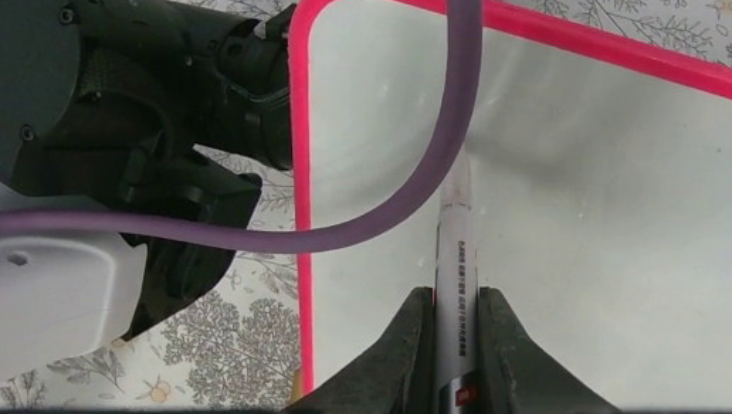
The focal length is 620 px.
What is the depth value of pixel [117, 231]?
[A] 15.3 centimetres [B] 23.6 centimetres
B
For this image, determine the depth of pixel [145, 7].
[A] 21.2 centimetres [B] 6.2 centimetres [C] 11.5 centimetres [D] 3.4 centimetres
A
Tell me the distance from the camera to pixel [300, 81].
[A] 18.4 centimetres [B] 29.6 centimetres
A
Range to pixel [21, 227]?
[A] 30.3 centimetres [B] 21.2 centimetres [C] 43.3 centimetres
B
Is it pixel [674, 301] or pixel [697, 111] that's closer to the camera?
[A] pixel [674, 301] [B] pixel [697, 111]
B
